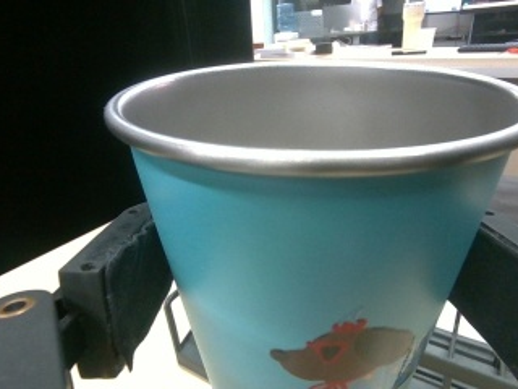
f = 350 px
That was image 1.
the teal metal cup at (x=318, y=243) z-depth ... 5.0 cm
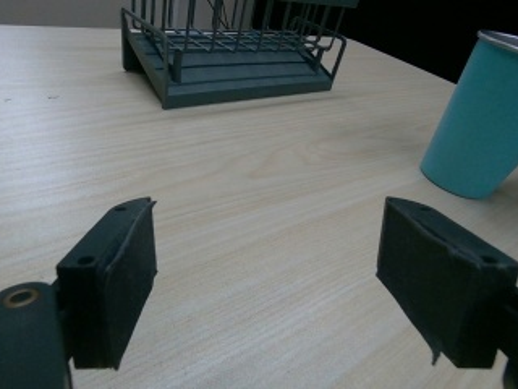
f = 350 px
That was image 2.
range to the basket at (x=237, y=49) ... 38.2 cm
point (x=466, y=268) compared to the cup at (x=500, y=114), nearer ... point (x=466, y=268)
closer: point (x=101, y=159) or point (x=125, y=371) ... point (x=125, y=371)
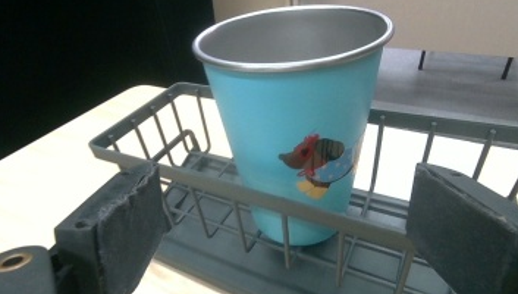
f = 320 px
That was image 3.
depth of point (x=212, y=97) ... 24.8 cm
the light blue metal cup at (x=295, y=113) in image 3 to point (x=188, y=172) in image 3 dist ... 6.7 cm
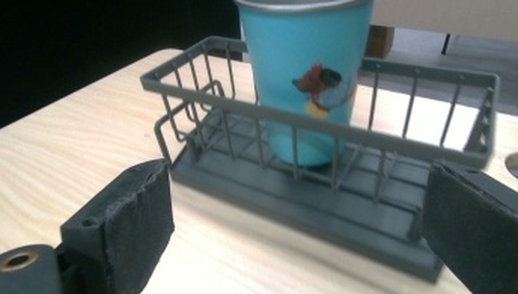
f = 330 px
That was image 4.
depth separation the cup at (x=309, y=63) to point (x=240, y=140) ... 12.0 cm
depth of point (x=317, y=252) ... 23.4 cm
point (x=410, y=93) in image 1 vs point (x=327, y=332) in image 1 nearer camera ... point (x=327, y=332) in image 1
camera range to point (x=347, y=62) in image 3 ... 11.6 cm
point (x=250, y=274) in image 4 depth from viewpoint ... 22.5 cm
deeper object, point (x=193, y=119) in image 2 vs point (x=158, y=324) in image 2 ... point (x=193, y=119) in image 2
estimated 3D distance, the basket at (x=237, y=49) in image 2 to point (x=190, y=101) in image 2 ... 10.4 cm
